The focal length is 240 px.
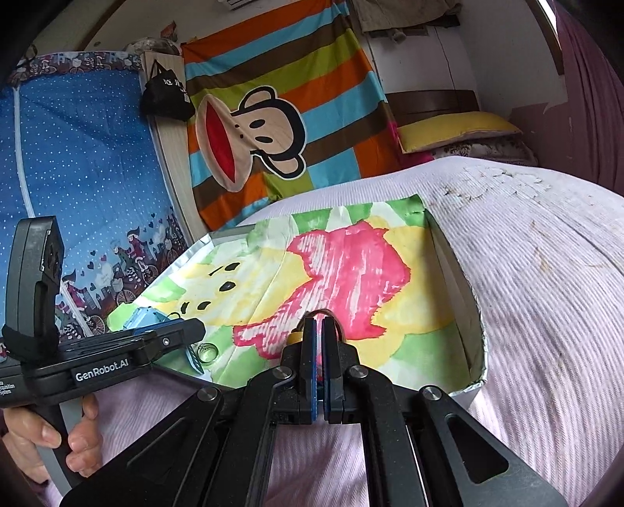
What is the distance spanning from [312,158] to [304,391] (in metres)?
1.426

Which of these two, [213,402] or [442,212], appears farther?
[442,212]

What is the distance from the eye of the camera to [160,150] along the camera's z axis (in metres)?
1.024

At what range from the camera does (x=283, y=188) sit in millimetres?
1273

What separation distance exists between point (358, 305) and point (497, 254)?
0.484ft

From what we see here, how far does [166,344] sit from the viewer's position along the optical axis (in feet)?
0.431

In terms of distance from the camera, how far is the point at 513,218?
0.205 m

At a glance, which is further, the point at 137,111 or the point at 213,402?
the point at 137,111

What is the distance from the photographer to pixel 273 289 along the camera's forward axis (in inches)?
10.18

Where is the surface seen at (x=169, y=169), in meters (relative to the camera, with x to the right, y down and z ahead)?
(-0.815, -0.527, 1.104)

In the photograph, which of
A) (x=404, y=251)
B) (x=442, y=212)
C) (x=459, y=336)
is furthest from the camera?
(x=442, y=212)

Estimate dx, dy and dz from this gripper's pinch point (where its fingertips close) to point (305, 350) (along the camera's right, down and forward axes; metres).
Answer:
(-0.004, -0.001, -0.036)

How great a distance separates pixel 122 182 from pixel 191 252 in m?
0.812

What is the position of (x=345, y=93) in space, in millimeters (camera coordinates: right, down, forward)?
(193, -1026, 1177)

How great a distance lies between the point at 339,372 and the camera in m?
0.081

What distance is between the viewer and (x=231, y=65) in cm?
115.4

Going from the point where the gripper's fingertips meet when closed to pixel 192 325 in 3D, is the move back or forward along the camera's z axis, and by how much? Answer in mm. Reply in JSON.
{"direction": "forward", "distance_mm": 33}

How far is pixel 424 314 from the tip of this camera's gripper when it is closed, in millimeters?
101

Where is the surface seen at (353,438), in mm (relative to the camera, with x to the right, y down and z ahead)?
(23, 98, 107)

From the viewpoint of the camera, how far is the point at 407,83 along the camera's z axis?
1155 millimetres

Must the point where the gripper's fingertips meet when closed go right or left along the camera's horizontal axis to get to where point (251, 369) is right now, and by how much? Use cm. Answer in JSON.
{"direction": "left", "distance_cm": 5.0}

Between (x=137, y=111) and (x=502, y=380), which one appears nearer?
(x=502, y=380)

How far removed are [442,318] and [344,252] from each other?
5.63 inches

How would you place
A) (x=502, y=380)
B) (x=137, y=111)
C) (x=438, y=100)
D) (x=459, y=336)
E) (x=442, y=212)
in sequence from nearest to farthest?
(x=502, y=380) → (x=459, y=336) → (x=442, y=212) → (x=137, y=111) → (x=438, y=100)

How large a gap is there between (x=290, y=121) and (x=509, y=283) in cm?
149.0

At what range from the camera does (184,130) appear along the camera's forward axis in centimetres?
117.8

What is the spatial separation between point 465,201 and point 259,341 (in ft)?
1.016
